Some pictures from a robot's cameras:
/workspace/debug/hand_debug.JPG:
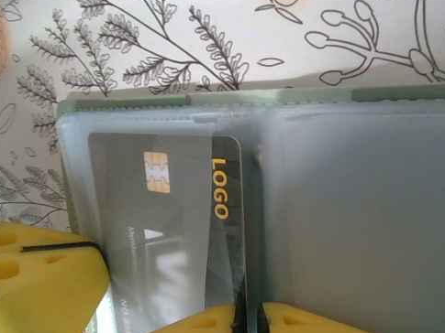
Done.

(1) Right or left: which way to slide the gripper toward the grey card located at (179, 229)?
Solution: left
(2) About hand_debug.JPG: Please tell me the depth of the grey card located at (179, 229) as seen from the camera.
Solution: 9.8 cm
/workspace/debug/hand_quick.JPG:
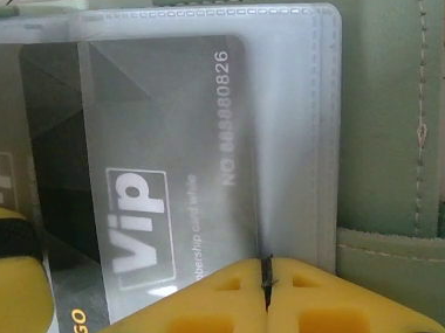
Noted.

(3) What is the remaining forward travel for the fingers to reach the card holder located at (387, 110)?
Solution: 0.5 cm
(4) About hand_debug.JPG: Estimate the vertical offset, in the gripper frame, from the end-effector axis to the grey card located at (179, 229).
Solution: up by 1.9 cm
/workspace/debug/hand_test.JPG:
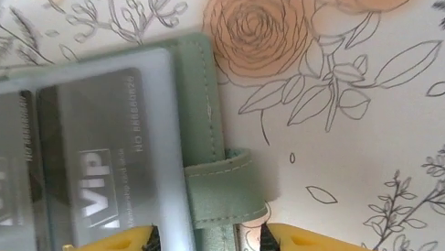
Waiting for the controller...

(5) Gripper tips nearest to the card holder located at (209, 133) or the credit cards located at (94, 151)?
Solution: the card holder
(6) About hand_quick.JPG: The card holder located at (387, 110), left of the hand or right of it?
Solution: right
